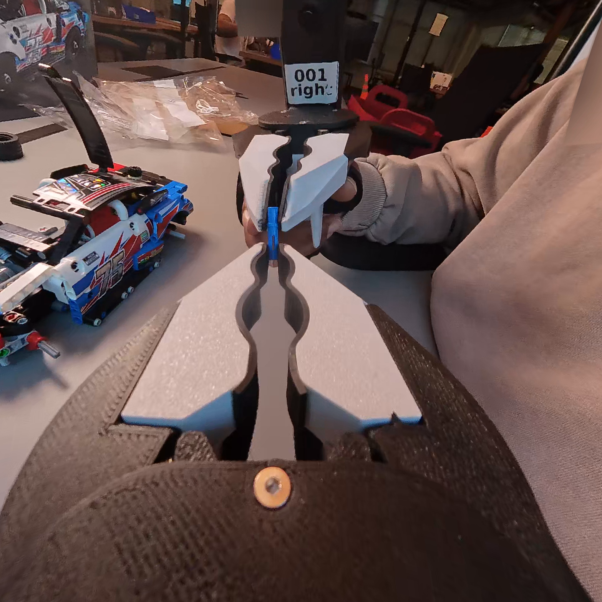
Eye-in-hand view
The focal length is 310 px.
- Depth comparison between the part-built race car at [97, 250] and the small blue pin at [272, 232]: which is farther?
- The part-built race car.
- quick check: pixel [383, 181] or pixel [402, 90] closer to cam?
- Pixel [383, 181].
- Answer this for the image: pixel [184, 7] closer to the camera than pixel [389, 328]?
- No.
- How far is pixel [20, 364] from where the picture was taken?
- 183 millimeters.
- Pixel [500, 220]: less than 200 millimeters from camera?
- No.
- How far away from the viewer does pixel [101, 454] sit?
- 58 millimeters.
